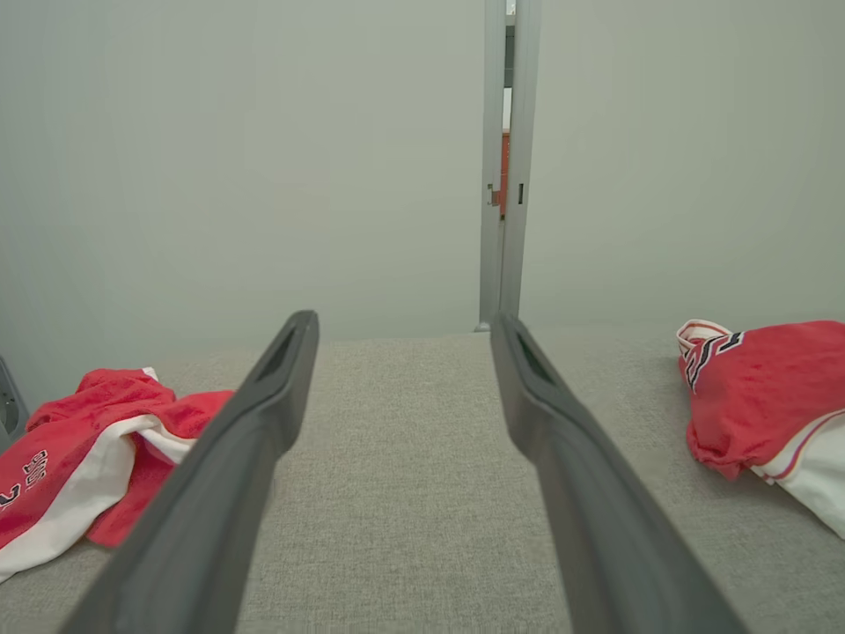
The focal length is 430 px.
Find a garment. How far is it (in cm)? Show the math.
Location: (819, 393)
Edge pixels: (812, 510), (814, 321)
Size in pixels = √((814 − 812)² + (510 − 321)²) = 189 px
Physical size ≈ 12.0 cm
Depth = focal length × physical size / size in pixels = 430 × 12.0 / 189 = 27.3 cm
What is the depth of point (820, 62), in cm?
66.0
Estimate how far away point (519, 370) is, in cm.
8.9
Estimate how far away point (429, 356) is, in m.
0.465
